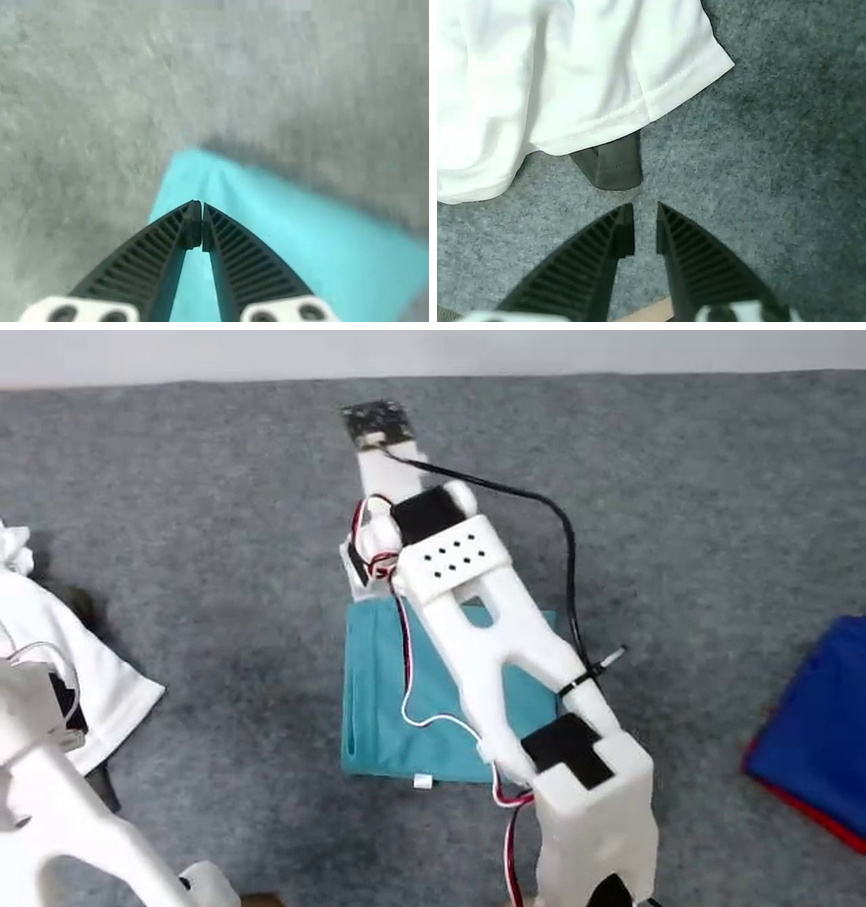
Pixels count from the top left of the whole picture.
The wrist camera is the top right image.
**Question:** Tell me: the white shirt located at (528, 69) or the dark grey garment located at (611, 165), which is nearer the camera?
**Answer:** the white shirt

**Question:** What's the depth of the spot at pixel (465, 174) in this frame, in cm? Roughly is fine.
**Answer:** It's 22 centimeters away.

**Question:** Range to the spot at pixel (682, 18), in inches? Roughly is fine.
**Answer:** 8 inches from the camera.

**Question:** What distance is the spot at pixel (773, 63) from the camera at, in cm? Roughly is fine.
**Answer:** Looks like 22 centimeters.

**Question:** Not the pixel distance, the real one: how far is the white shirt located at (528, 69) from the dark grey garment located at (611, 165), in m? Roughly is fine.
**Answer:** I'd say 0.08 meters.

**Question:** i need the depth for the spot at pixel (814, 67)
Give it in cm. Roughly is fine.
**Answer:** I'd say 22 centimeters.

